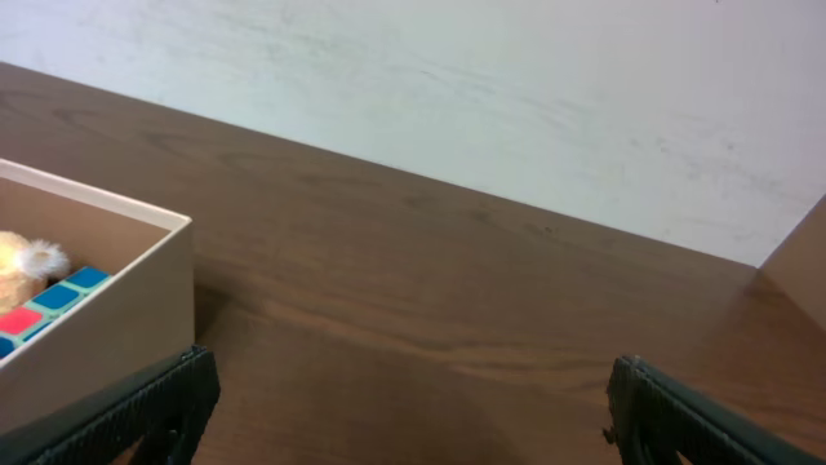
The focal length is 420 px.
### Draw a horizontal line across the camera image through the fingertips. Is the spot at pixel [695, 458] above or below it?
The spot at pixel [695, 458] appears below the fingertips in the camera image.

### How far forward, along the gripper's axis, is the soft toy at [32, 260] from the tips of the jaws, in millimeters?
Estimated 128mm.

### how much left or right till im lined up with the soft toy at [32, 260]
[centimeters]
Approximately 21cm to the left.

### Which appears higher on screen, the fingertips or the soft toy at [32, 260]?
The soft toy at [32, 260] is higher in the shot.

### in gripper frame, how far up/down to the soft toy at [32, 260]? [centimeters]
Go 4cm down.

